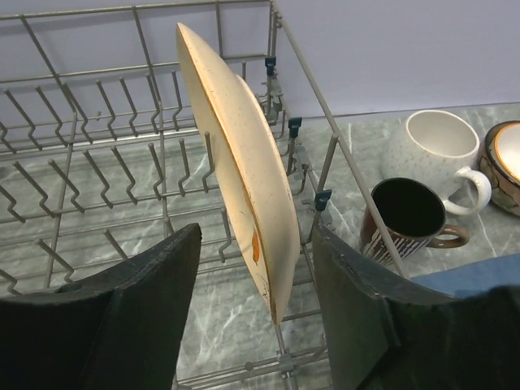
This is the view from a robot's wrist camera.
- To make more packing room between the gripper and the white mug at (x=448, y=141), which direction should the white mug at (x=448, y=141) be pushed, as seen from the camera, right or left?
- right
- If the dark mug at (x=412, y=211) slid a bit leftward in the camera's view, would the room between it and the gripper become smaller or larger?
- smaller
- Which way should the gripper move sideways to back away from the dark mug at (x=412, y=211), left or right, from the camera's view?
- left
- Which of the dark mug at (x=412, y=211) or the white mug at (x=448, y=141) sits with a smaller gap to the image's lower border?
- the dark mug
